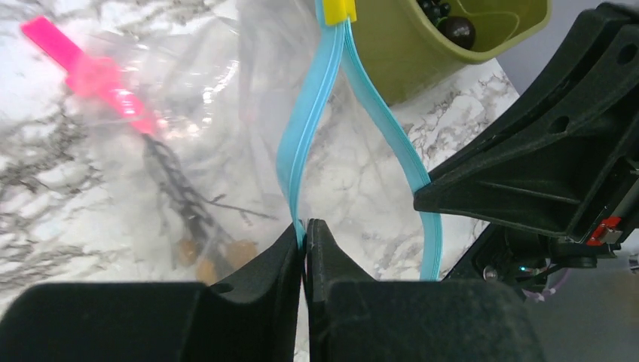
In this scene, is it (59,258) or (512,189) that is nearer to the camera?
(512,189)

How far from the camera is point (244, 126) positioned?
1.309 ft

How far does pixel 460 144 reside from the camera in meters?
0.551

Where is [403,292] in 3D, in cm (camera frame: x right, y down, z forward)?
(0.8, 1.1, 3.3)

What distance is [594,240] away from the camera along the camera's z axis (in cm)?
16.2

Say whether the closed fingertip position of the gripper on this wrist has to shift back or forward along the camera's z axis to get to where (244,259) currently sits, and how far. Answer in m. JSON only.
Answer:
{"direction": "forward", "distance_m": 0.213}

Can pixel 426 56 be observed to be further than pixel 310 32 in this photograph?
No

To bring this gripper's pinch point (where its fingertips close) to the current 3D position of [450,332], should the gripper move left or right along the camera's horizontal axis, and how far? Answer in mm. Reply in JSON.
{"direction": "right", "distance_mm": 19}

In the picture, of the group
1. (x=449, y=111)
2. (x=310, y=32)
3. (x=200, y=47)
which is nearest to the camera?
(x=200, y=47)

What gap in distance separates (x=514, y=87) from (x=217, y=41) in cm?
57.8

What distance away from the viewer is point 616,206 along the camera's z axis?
150mm

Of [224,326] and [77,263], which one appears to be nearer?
[224,326]

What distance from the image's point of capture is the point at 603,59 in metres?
0.132

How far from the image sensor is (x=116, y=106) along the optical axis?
338mm

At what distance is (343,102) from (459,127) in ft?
0.737

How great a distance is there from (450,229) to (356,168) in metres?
0.179

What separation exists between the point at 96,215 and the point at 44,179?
0.185 ft

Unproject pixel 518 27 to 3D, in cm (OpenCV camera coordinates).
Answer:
(28.2, -22.6, 46.3)

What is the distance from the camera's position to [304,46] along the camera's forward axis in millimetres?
463

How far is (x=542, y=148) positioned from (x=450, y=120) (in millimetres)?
421

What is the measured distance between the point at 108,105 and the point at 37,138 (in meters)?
0.069

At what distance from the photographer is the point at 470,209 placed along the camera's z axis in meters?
0.185

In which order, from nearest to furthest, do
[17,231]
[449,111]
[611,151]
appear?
[611,151] → [17,231] → [449,111]

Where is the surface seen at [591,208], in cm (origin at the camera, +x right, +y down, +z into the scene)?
(13.2, 1.1, 15.8)

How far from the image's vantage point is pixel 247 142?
0.395 metres

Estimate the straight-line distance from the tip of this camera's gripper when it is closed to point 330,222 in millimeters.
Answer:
269

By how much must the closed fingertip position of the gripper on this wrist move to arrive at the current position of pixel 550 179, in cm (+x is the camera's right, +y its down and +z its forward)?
(12.5, -2.1, 1.8)
